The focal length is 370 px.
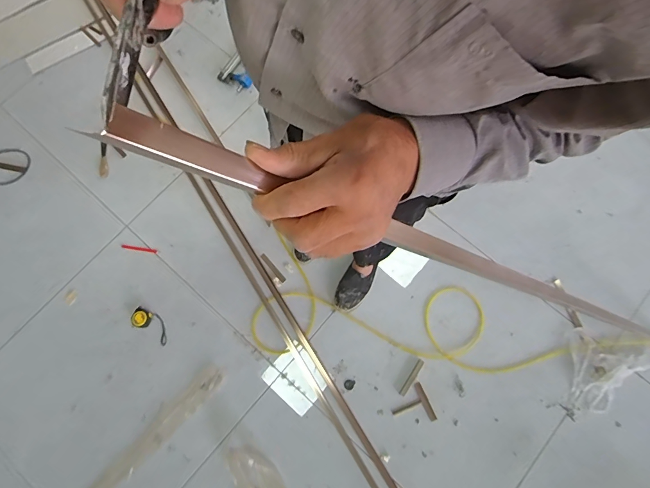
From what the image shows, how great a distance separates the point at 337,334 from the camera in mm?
1299

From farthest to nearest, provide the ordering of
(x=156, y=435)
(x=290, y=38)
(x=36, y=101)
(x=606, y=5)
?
(x=36, y=101) > (x=156, y=435) > (x=290, y=38) > (x=606, y=5)

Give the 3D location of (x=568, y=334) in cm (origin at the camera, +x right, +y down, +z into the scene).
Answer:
(84.0, 31.3, 131.6)

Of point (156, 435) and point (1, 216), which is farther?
point (1, 216)

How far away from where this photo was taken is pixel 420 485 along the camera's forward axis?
115.5 cm

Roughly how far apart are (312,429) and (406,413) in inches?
12.22

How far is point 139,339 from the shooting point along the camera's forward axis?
1277 millimetres

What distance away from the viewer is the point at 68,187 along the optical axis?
1411mm

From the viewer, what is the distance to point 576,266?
138.0cm

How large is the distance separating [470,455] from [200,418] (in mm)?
857

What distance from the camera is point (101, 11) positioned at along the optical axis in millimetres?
1587

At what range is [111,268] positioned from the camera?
52.74 inches

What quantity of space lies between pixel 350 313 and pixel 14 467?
1186mm

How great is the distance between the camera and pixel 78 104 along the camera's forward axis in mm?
1524

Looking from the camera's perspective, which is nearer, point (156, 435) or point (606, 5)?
point (606, 5)

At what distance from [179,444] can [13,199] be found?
111.6 centimetres

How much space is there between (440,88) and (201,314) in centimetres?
122.1

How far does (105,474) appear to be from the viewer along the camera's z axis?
1.169 m

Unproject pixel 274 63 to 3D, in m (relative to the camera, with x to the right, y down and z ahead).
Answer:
(-0.042, -0.149, 0.309)

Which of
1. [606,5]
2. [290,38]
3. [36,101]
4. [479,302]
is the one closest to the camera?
[606,5]

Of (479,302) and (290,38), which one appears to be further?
(479,302)

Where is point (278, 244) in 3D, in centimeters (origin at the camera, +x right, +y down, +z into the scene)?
(-17.1, 0.3, 136.4)

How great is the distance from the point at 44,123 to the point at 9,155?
179mm
